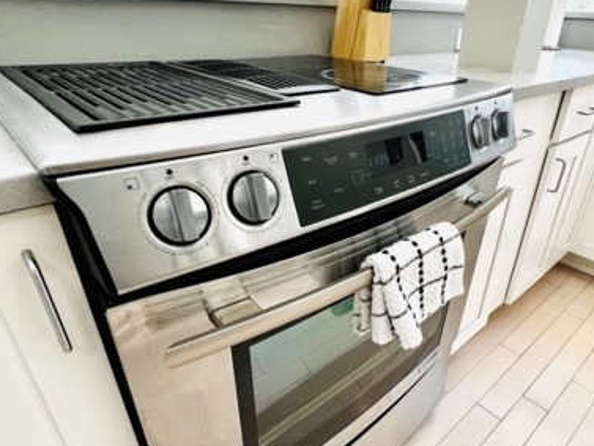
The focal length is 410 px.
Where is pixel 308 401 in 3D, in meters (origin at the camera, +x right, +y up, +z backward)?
(0.02, -0.32, -0.70)

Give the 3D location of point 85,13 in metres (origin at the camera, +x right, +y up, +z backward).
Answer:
(-0.40, 0.40, -0.86)

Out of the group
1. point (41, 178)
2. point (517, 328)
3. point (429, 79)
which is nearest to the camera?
point (41, 178)

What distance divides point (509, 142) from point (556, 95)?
1.38 feet

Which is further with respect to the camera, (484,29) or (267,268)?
(484,29)

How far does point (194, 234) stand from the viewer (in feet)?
1.33

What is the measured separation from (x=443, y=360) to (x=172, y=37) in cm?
101

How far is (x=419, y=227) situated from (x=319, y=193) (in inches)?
9.6

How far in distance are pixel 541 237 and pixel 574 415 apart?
0.58 m

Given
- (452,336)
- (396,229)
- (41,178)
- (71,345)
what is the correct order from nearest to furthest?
(41,178)
(71,345)
(396,229)
(452,336)

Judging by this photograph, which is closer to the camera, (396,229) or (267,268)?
(267,268)

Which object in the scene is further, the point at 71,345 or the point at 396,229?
the point at 396,229

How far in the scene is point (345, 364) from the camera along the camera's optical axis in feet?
2.40

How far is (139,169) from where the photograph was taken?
1.23 feet

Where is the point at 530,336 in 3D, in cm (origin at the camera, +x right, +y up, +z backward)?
(90, -44, -142)

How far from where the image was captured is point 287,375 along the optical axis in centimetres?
65

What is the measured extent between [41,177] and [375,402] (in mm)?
725

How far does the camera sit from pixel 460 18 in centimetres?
147

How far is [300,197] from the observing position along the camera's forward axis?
46 cm

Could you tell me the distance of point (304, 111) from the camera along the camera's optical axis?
0.56m

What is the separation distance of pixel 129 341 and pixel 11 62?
0.66 m

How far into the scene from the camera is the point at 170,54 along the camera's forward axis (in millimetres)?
969

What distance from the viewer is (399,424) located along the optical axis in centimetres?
94
